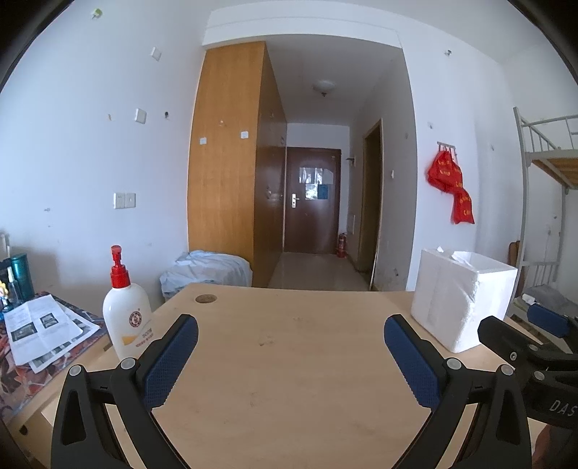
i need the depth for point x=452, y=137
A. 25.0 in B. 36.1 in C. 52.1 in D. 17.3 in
C
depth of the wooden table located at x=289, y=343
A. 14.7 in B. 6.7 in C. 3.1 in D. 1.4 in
A
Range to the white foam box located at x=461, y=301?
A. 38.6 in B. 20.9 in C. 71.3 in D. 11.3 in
D
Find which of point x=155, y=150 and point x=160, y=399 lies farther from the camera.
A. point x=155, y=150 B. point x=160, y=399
A
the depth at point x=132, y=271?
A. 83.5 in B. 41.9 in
B
